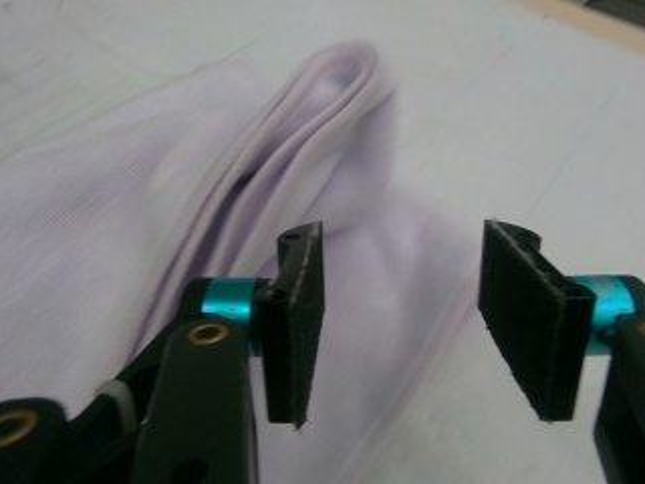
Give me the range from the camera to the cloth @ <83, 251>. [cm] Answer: 20.1
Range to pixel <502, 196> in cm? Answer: 21.1
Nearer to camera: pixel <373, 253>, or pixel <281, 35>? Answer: pixel <373, 253>
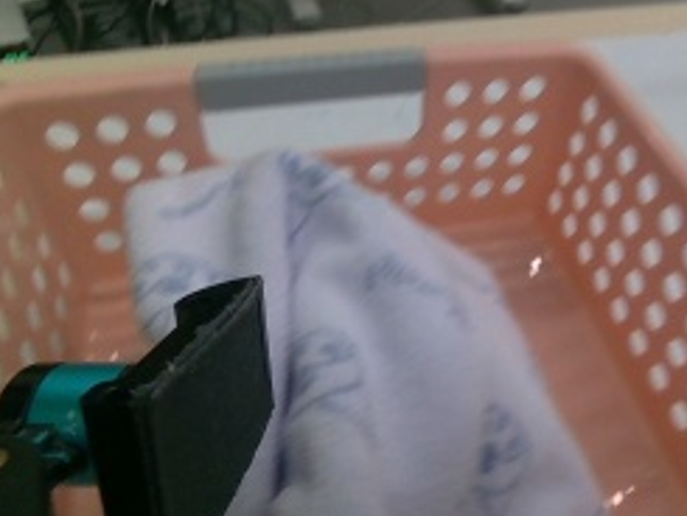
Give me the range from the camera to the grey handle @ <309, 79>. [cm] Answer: 21.8
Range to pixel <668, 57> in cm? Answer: 38.1
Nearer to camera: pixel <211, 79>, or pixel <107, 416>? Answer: pixel <107, 416>
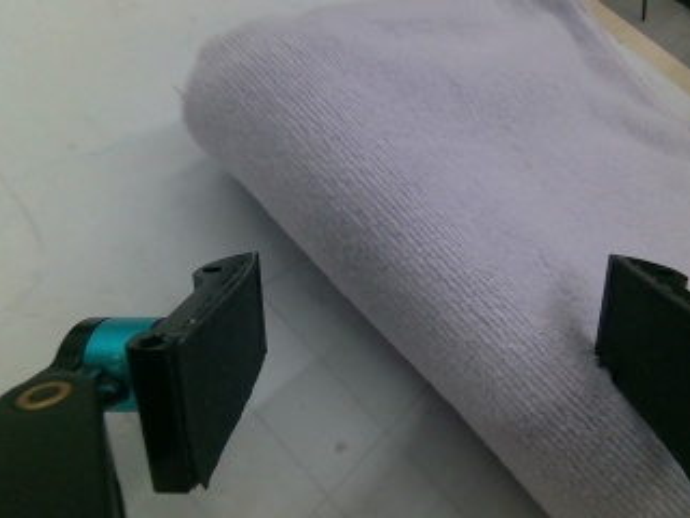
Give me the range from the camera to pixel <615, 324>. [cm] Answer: 8.1
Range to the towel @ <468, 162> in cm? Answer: 10.2
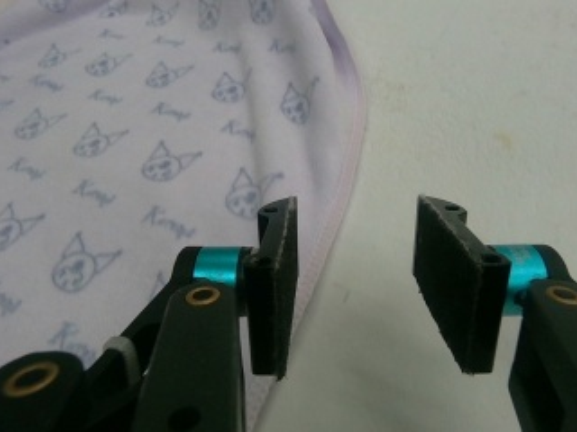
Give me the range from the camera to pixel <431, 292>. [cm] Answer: 9.1
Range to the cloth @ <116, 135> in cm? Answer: 22.6
